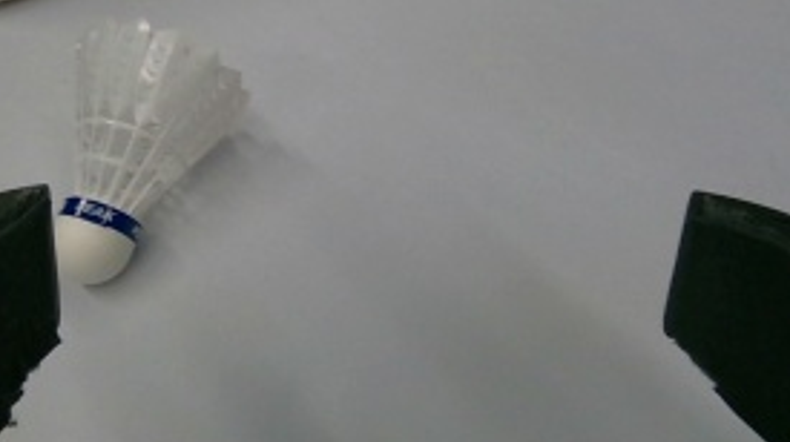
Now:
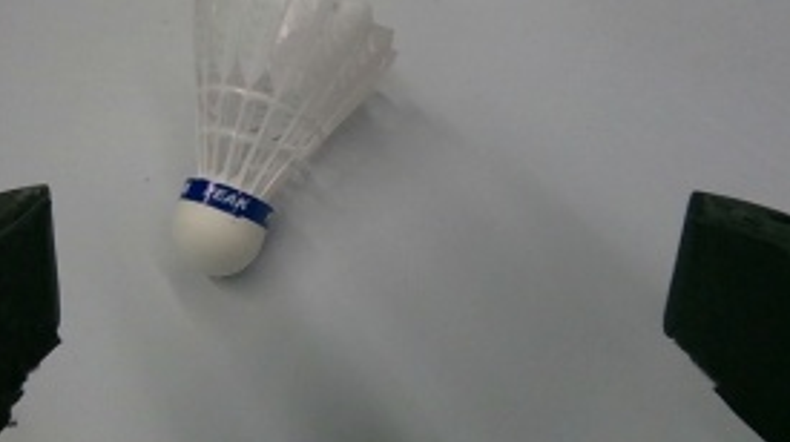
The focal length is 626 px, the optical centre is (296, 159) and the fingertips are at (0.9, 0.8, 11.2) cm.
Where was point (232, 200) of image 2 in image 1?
[100, 213]
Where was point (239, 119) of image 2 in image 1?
[108, 145]
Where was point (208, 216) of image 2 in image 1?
[80, 228]
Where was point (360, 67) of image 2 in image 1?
[213, 102]
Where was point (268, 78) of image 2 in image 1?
[131, 111]
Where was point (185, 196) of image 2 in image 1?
[62, 212]
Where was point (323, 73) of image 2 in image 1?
[178, 106]
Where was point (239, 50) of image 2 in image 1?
[108, 88]
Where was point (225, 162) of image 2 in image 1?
[96, 182]
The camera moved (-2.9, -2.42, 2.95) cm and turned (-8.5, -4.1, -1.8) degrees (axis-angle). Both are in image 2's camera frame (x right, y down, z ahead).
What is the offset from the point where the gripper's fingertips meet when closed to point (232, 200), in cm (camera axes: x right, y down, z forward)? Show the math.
Match in image 1: (100, 213)
Lens distortion: small
Corrected for the turn = (100, 213) rotated by (8.5, 4.1, 1.8) degrees = (148, 114)
Parallax in y = 114 - 200 = -86 px
Pixels from centre = 114 - 159 = -45 px
Depth = (focal length × move down - pixels from centre × move ahead) / parallax = (626 × (-2.42) - (-45) × 2.95) / (-86) = (-1514.92 - (-132.75)) / (-86) = -1382.17 / (-86) = 16.1 cm
Right of the camera = (x - centre x) × depth / focal length = (232 - 296) × 16.1 / 626 = -1.6 cm
Down from the camera = (y - centre y) × depth / focal length = (200 - 159) × 16.1 / 626 = 1.1 cm
From the fingertips = (right, down, depth) - fingertips = (-1.6, 1.1, 16.1) - (0.9, 0.8, 11.2) = (-2.5, 0.3, 4.9) cm
Between the fingers? no
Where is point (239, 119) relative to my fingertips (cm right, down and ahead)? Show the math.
Match in image 1: (108, 145)
Lens distortion: small
Corrected for the turn = (108, 145) rotated by (8.5, 4.1, 1.8) degrees = (156, 47)
Parallax in x = 156 - 239 = -83 px
Pixels from centre = 156 - 296 = -140 px
Depth = (focal length × move right - pixels from centre × move ahead) / parallax = (626 × (-2.9) - (-140) × 2.95) / (-83) = (-1815.4 - (-413)) / (-83) = -1402.4 / (-83) = 16.9 cm
Right of the camera = (x - centre x) × depth / focal length = (239 - 296) × 16.9 / 626 = -1.5 cm
Down from the camera = (y - centre y) × depth / focal length = (119 - 159) × 16.9 / 626 = -1.1 cm
From the fingertips = (right, down, depth) - fingertips = (-1.5, -1.1, 16.9) - (0.9, 0.8, 11.2) = (-2.4, -1.9, 5.7) cm
Between the fingers? no
